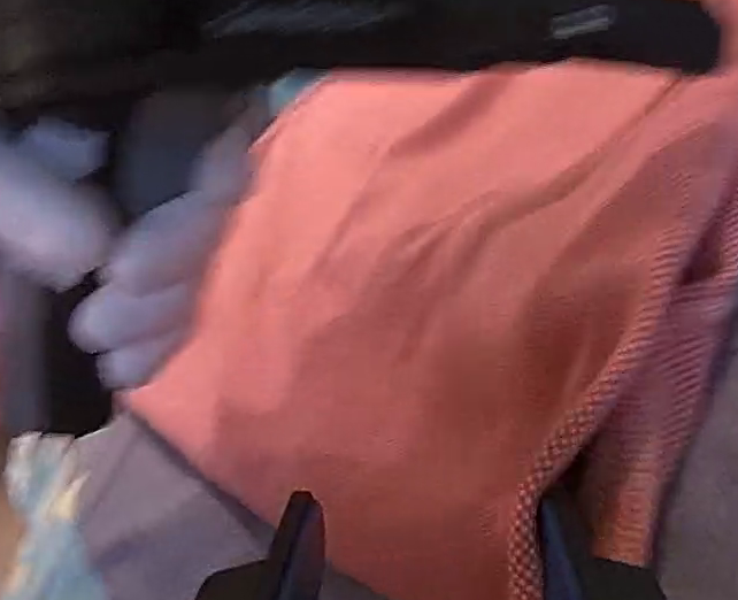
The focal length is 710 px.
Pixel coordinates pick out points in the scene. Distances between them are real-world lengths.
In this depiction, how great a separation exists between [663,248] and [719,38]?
44 millimetres

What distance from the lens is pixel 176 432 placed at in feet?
0.96

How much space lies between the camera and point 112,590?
0.880 feet

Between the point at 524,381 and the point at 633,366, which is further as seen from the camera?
the point at 524,381

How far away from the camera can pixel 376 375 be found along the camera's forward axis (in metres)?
0.20

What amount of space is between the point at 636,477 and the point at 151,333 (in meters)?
0.12

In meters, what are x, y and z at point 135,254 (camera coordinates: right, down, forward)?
(-0.054, -0.011, 0.156)

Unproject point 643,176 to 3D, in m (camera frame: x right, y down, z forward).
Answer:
(0.061, -0.029, 0.150)

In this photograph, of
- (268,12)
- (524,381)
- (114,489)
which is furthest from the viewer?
(114,489)

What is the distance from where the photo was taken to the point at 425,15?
0.312ft

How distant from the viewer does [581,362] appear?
13.7 centimetres

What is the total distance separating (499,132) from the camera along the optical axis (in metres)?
0.24

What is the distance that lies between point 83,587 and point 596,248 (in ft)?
0.90

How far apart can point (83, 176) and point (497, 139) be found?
14.5 centimetres

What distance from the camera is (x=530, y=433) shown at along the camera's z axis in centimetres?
13.8

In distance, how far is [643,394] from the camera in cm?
12.8

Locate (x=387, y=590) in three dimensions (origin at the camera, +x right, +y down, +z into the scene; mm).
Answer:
(3, 65, 150)

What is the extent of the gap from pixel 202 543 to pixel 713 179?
0.20 m

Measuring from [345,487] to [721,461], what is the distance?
95 millimetres

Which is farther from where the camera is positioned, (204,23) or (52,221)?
(52,221)

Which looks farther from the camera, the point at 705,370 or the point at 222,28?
the point at 705,370

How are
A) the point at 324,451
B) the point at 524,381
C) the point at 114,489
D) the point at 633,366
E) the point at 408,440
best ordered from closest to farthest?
the point at 633,366 < the point at 524,381 < the point at 408,440 < the point at 324,451 < the point at 114,489

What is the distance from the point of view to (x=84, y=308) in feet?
0.54
